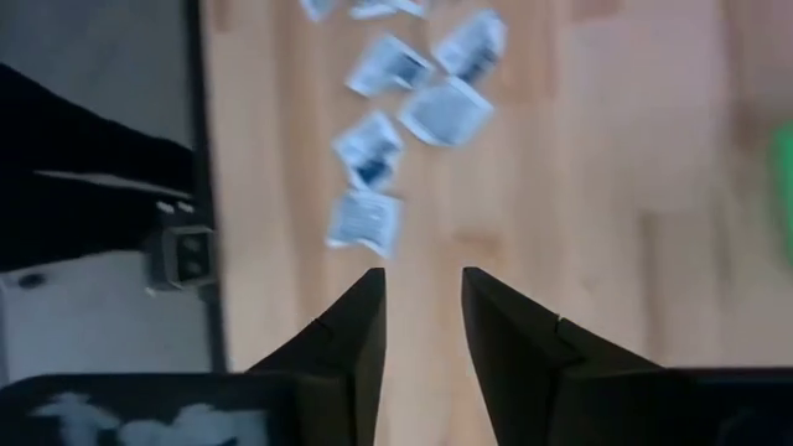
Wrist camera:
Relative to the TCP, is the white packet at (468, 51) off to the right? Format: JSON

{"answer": true}

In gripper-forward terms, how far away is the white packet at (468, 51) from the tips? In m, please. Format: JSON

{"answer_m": 0.208}

